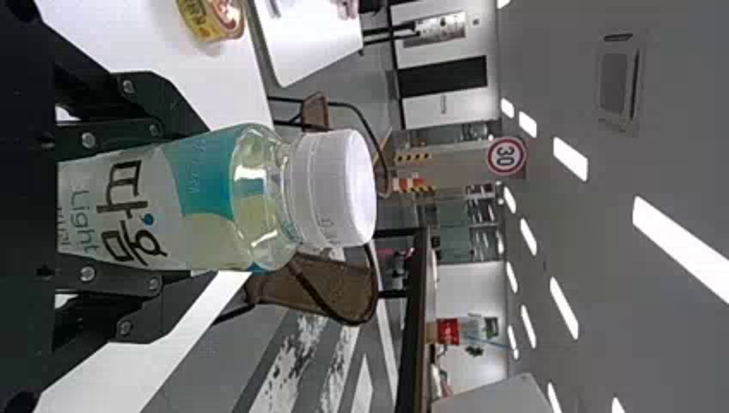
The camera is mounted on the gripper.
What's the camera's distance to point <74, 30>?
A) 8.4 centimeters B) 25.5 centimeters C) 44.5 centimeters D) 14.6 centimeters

B

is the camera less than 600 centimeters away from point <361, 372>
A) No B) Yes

B

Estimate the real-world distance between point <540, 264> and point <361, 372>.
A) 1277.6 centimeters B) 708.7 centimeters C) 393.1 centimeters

C

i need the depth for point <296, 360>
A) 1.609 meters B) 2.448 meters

B

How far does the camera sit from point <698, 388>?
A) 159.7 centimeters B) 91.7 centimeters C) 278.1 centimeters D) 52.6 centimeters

C

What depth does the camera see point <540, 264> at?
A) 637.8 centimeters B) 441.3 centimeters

A

